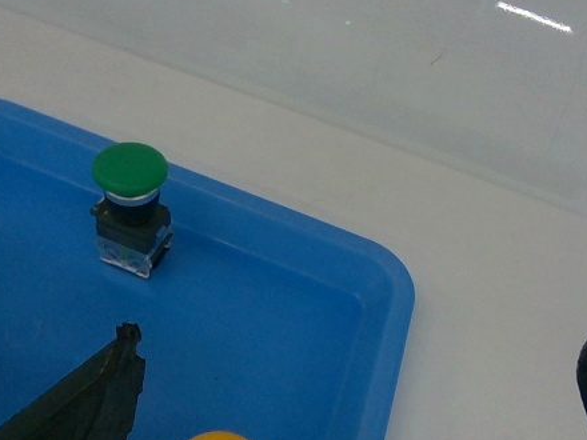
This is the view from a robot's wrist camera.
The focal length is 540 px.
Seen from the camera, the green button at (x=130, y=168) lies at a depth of 27.6 cm.
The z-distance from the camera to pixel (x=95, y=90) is 45.0 cm.
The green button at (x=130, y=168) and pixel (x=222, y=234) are 9.0 cm apart.
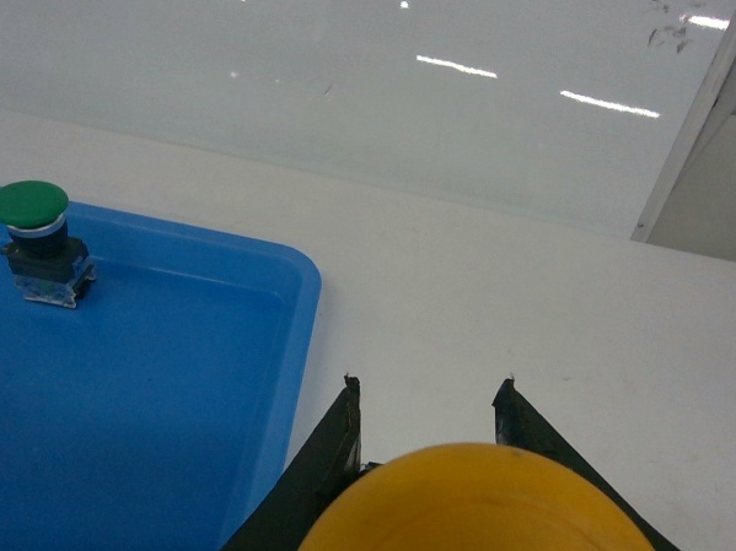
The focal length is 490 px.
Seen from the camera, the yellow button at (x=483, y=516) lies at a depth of 6.0 cm.
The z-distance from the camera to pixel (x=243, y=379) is 30.9 cm.
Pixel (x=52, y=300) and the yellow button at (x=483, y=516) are 33.1 cm apart.
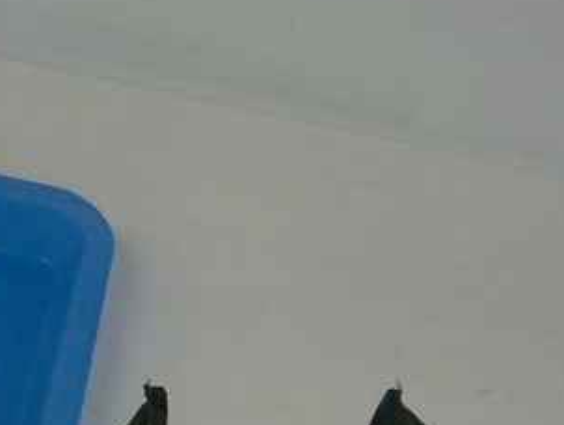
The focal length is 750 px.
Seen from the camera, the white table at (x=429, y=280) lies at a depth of 43.9 cm.
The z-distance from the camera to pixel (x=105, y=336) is 33.7 cm.
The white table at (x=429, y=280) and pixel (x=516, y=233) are 9.6 cm apart.
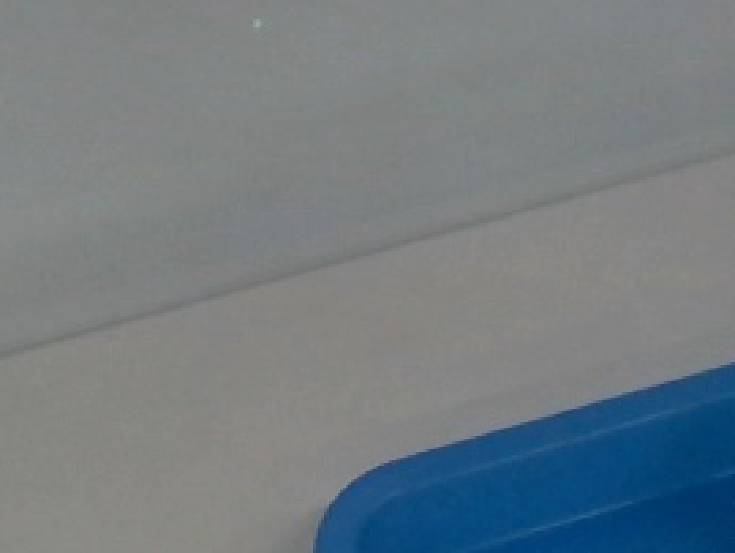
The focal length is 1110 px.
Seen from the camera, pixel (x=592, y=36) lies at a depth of 52.7 cm.
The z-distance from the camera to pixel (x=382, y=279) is 49.4 cm.
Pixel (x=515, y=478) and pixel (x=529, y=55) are 23.1 cm apart.
